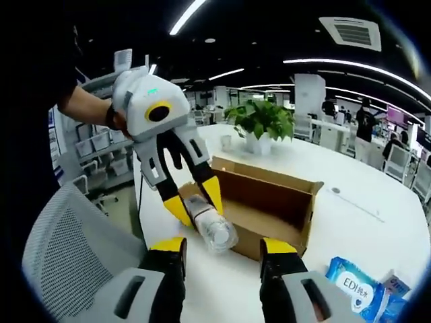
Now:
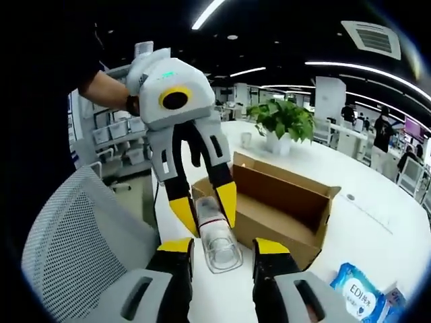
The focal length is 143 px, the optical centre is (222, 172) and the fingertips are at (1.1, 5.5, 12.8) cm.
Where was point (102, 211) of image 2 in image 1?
[87, 225]
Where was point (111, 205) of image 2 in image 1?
[96, 219]
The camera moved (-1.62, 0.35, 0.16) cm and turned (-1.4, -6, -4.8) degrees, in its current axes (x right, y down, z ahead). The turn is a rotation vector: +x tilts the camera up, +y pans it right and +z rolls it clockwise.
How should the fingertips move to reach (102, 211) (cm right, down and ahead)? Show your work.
Match in image 1: (87, 225)
Lens distortion: too large to triangulate
Estimated depth: about 17.3 cm
Right of the camera: about -20.5 cm
Down from the camera: about 6.6 cm
From the fingertips = (right, down, depth) - fingertips = (-20.5, 6.6, 17.3) - (1.1, 5.5, 12.8) = (-21.6, 1.1, 4.5) cm
Would the fingertips close on that exact spot? no
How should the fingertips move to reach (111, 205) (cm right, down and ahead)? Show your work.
Match in image 1: (96, 219)
Lens distortion: too large to triangulate
Estimated depth: about 20.1 cm
Right of the camera: about -20.5 cm
Down from the camera: about 6.1 cm
From the fingertips = (right, down, depth) - fingertips = (-20.5, 6.1, 20.1) - (1.1, 5.5, 12.8) = (-21.6, 0.6, 7.3) cm
Would the fingertips close on that exact spot? no
